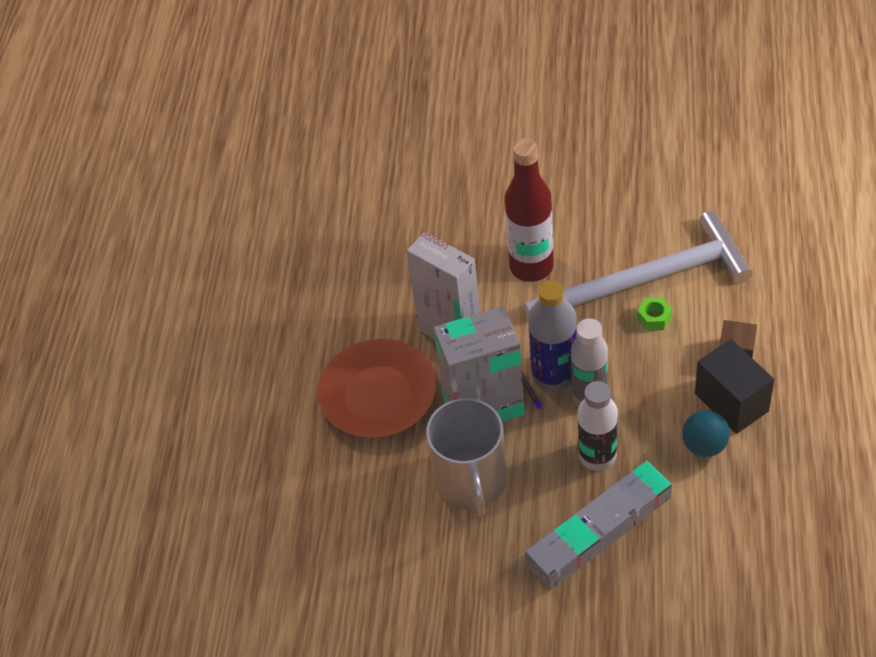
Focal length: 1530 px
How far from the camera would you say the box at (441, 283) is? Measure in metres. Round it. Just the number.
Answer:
1.9
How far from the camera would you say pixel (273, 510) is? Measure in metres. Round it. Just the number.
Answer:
1.9
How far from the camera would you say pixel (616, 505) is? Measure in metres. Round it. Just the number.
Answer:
1.8
